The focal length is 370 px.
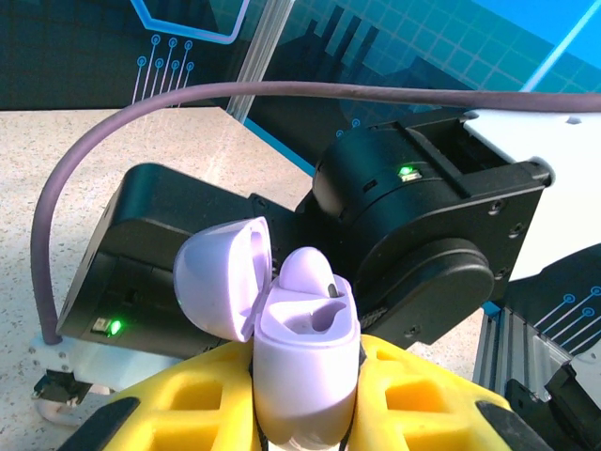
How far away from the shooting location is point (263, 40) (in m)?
0.793

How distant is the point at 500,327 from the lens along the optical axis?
0.667 metres

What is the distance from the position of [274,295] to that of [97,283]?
0.234ft

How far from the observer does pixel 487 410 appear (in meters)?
0.060

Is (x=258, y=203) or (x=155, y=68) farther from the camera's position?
(x=155, y=68)

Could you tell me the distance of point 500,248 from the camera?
13.1cm

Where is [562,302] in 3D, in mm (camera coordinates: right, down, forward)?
(480, 141, 661)

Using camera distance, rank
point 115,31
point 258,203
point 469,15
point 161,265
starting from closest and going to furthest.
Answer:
point 161,265
point 258,203
point 115,31
point 469,15

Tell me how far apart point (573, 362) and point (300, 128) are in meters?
0.655

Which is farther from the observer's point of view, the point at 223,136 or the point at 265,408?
the point at 223,136

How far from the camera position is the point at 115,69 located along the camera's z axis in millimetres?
587

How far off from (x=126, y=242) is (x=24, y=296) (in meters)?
0.277

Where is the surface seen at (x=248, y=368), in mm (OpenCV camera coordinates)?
(-11, 29, 74)

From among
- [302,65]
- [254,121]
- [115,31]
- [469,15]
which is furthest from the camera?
[254,121]

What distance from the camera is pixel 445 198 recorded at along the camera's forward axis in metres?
0.115

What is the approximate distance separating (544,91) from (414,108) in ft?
0.689

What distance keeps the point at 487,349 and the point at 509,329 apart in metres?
0.100

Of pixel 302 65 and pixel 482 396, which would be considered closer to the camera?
pixel 482 396

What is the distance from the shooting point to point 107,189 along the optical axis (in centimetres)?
46.5

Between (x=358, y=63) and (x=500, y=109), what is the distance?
0.641 meters

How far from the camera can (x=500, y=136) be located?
138mm

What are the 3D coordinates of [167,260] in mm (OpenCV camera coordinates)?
(-45, 12, 122)

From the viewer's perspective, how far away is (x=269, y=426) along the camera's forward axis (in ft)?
0.222
